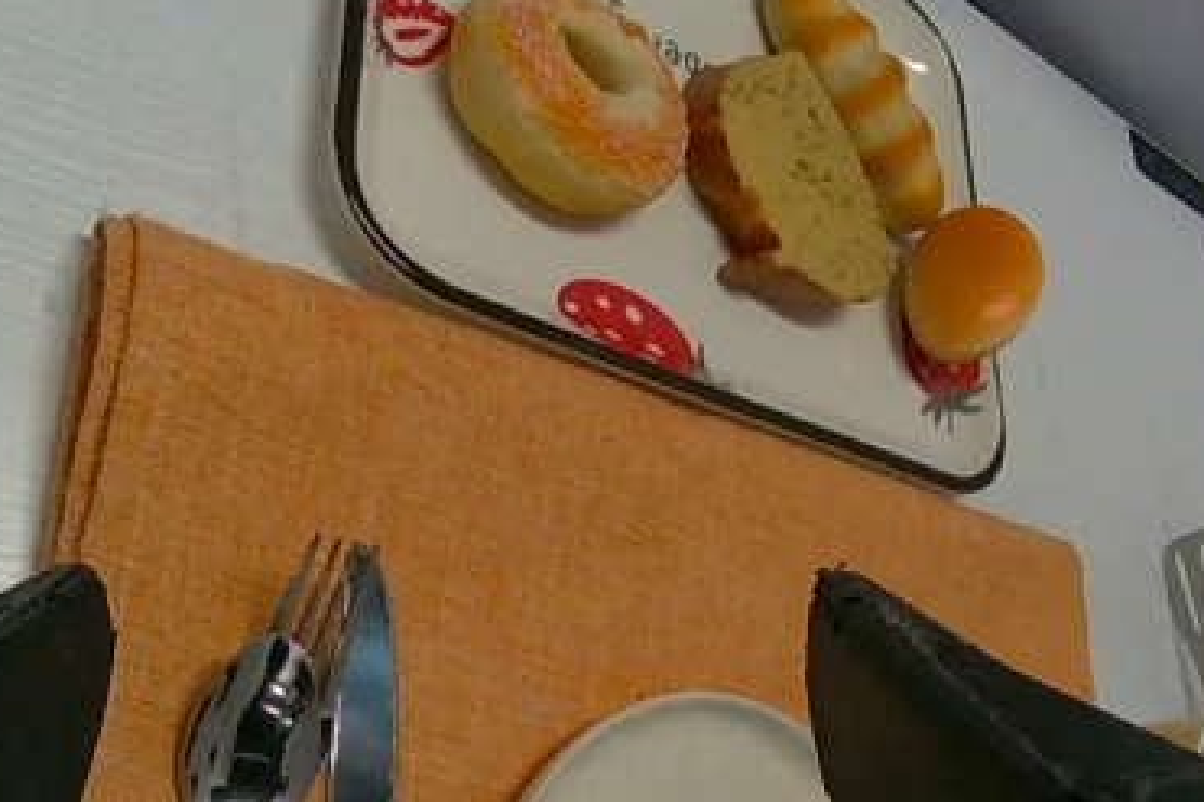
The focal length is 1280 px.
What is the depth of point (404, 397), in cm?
37.2
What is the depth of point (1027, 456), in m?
0.622
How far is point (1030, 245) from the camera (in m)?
0.564
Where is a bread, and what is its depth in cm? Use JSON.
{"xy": [777, 183], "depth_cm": 50.9}
